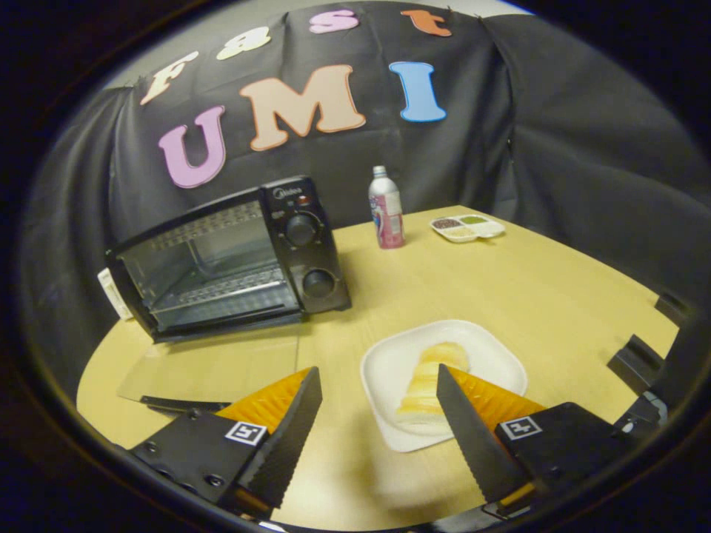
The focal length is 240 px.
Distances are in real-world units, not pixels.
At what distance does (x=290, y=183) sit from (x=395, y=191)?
0.974ft

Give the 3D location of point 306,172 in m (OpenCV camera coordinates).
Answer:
(-0.158, -0.339, 0.700)

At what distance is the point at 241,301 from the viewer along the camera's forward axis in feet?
1.08

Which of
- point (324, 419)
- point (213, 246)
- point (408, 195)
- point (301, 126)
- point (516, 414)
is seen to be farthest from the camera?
point (408, 195)

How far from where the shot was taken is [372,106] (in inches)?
23.94

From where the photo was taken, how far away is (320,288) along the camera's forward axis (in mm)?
286

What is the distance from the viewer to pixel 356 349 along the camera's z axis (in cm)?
26.1

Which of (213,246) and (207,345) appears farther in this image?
(213,246)

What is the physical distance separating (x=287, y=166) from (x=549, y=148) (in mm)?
894

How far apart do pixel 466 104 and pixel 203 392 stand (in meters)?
1.07

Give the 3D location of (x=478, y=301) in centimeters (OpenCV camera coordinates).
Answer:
(16.2, 5.3, 29.0)

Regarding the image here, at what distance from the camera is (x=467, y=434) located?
72 mm

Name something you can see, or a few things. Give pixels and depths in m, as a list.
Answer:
- pink-labelled bottle [385,209]: 0.492 m
- white square plate [487,352]: 0.207 m
- small white divided dish [467,227]: 0.513 m
- black toaster oven [232,259]: 0.463 m

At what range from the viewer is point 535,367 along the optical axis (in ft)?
0.55

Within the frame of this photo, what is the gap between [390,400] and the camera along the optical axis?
7.26 inches

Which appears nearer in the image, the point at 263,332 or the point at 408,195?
the point at 263,332

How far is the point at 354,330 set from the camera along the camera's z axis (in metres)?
0.29

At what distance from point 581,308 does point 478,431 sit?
29.1 cm
